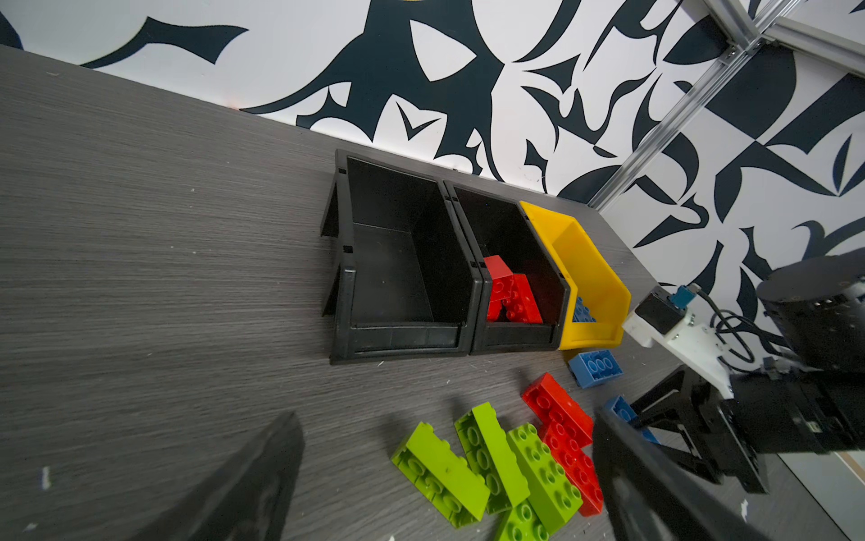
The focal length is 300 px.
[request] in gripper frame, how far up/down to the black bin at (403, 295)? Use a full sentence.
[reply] The TCP, moving up or down in the gripper frame to center on the black bin at (403, 295), needs to go 8.9 cm down.
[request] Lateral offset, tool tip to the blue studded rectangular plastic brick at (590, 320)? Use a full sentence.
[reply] The left-right offset of the blue studded rectangular plastic brick at (590, 320) with respect to the end effector is 20.7 cm right.
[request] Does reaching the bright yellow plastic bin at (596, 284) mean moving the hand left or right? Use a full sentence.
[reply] To reach the bright yellow plastic bin at (596, 284), the hand has to go right.
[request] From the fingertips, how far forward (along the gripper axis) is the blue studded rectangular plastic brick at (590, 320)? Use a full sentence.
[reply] Looking down the gripper's axis, the fingertips are behind the blue studded rectangular plastic brick at (590, 320) by 27.1 cm.
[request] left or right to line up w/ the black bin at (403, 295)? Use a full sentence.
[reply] From the hand's current position, the black bin at (403, 295) is to the left.
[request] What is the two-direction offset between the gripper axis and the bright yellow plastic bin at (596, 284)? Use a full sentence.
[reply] Aligning the claw with the bright yellow plastic bin at (596, 284) in the gripper frame takes 21.9 cm right and 13.0 cm down.
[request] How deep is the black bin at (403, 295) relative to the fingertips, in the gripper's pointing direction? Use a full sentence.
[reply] In the pointing direction, the distance still to close between the jaws and the black bin at (403, 295) is 21.2 cm.
